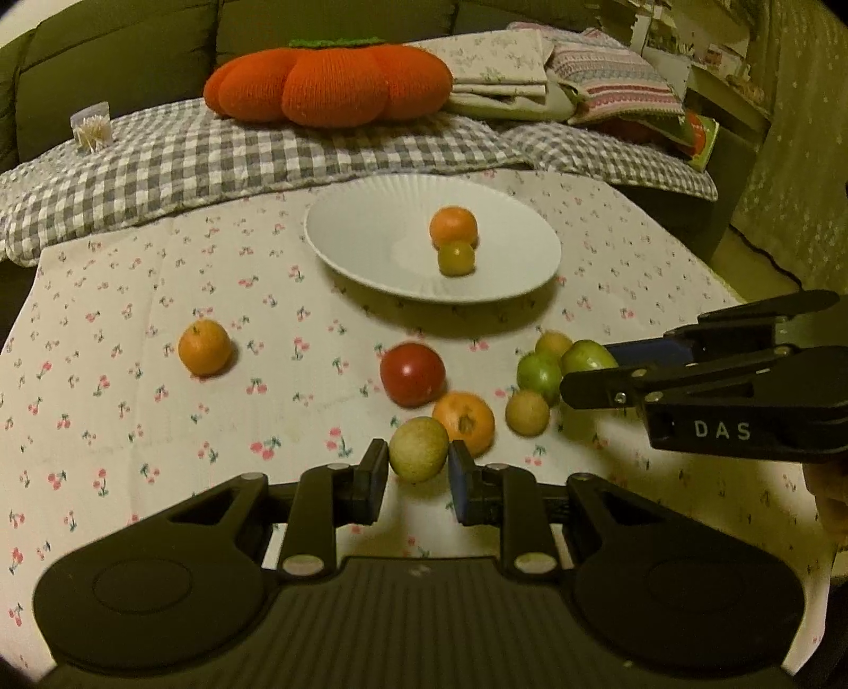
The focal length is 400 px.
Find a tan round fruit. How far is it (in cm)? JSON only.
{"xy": [528, 415], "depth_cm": 21.3}
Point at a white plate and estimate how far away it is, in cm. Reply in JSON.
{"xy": [366, 228], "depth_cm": 33.5}
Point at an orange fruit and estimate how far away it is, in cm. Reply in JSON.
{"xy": [204, 347], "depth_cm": 21.9}
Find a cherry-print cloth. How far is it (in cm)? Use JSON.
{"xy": [110, 434], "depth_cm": 18.9}
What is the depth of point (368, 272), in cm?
28.3
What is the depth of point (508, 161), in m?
0.47
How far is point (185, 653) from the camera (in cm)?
3.4
